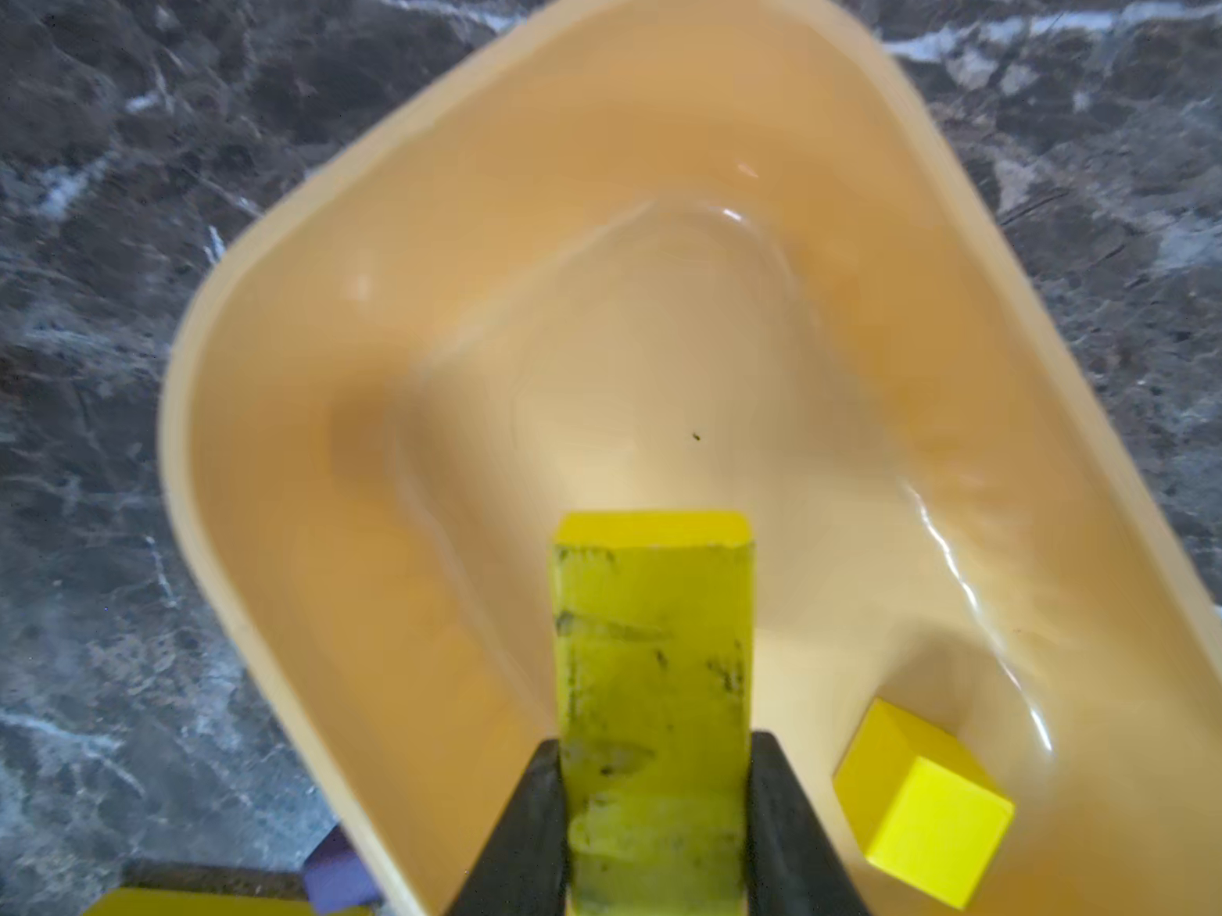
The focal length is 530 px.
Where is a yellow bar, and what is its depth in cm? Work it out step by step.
Position in the image: (650, 635)
Edge pixels: (557, 724), (748, 724)
Size in the image = 748 - 557 = 191 px
Physical size ≈ 2.8 cm
Depth = focal length × physical size / size in the image = 530 × 2.8 / 191 = 7.8 cm
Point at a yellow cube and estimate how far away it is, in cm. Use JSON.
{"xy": [922, 803], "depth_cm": 13.3}
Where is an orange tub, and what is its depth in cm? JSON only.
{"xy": [273, 568], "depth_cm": 11.2}
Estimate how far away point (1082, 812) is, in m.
0.150
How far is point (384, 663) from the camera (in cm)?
12.5
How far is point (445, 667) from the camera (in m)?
0.141
